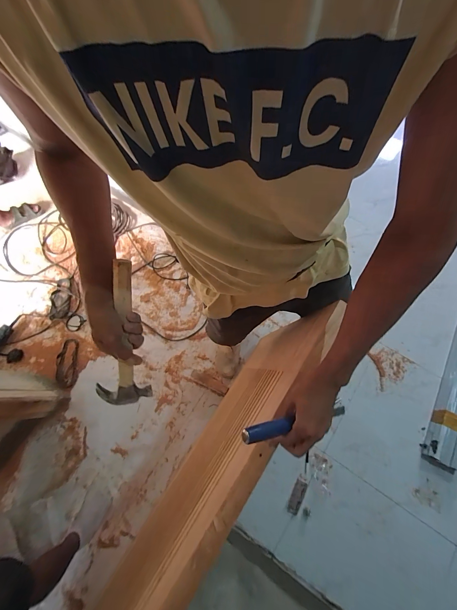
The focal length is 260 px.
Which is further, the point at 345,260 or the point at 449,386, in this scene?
the point at 449,386

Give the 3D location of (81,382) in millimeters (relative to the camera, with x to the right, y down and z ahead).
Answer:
(-715, 378, 1271)

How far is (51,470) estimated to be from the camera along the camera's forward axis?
113.7cm

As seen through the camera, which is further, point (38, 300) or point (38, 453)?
point (38, 300)

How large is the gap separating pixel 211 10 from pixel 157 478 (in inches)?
54.01

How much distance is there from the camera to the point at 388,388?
123.5cm

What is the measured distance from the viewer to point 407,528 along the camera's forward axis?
102.8 cm

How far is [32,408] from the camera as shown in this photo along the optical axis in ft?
3.404

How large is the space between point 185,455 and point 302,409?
890mm

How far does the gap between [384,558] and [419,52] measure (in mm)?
1470

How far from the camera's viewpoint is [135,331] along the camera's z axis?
0.463m

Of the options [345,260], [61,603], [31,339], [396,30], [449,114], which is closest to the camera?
[396,30]

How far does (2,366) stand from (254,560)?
1419mm

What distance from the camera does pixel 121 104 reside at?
19.4cm

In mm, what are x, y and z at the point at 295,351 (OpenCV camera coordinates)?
(154, 108, 603)

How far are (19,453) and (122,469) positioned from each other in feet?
1.564

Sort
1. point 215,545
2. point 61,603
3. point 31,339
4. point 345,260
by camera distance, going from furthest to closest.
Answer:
point 31,339 → point 61,603 → point 345,260 → point 215,545

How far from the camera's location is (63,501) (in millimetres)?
1094

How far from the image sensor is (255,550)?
40.68 inches

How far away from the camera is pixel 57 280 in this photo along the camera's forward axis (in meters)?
1.410

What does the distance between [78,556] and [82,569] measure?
52mm

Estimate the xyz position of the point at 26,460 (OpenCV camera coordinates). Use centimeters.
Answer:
(-90.6, 69.5, 117.2)

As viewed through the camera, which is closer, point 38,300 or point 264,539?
point 264,539
